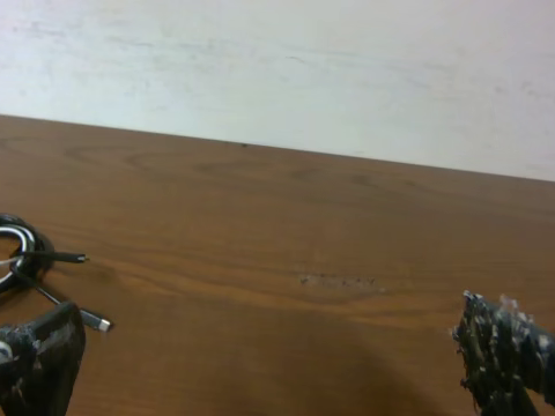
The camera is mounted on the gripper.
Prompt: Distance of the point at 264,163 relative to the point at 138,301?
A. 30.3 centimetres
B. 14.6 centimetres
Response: A

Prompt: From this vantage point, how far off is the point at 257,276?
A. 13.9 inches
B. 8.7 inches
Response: A

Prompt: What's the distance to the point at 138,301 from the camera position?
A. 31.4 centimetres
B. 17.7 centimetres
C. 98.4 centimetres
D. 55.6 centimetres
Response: A

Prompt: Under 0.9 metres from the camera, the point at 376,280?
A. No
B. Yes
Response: B

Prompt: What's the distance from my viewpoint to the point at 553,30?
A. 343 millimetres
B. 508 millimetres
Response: B

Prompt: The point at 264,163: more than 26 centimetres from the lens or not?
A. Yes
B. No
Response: A

